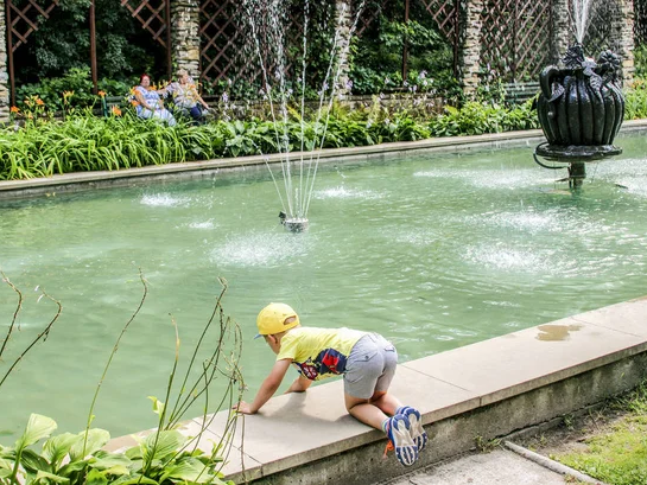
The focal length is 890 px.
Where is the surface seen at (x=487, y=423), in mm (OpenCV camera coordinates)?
(727, 806, 3971)

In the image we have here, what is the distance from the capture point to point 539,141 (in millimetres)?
16679

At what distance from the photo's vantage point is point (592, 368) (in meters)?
4.32

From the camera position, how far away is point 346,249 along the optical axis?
8.15 m

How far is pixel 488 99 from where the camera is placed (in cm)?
2070

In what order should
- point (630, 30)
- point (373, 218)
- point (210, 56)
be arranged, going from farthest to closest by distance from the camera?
point (630, 30) > point (210, 56) > point (373, 218)

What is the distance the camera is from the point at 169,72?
17475 mm

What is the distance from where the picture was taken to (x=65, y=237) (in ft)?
29.1

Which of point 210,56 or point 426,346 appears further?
point 210,56

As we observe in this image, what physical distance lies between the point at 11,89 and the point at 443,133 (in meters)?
7.82

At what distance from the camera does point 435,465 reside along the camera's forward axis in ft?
12.4

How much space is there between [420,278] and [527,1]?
17.5 meters

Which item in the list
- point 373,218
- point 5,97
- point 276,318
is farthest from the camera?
point 5,97

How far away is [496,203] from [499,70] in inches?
530

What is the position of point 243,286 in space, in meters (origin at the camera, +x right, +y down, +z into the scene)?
(-0.62, 0.34, 6.97)

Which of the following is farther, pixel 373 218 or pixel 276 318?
pixel 373 218

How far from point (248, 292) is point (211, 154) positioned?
270 inches

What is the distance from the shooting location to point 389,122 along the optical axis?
15.5 m

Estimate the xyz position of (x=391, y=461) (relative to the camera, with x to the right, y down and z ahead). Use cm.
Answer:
(28, 90, 368)

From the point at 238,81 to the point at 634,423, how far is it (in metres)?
15.6

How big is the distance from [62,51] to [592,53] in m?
15.2

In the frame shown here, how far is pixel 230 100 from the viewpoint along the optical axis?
18.8 m

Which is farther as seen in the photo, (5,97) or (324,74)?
(324,74)
